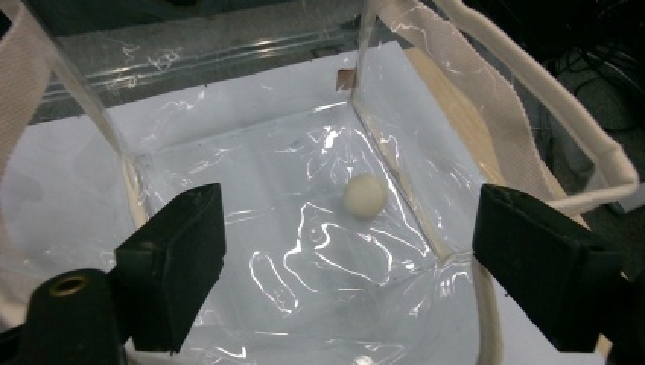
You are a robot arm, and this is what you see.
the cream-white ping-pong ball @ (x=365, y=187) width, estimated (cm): 4.3
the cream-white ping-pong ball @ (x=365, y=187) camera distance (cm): 33.0
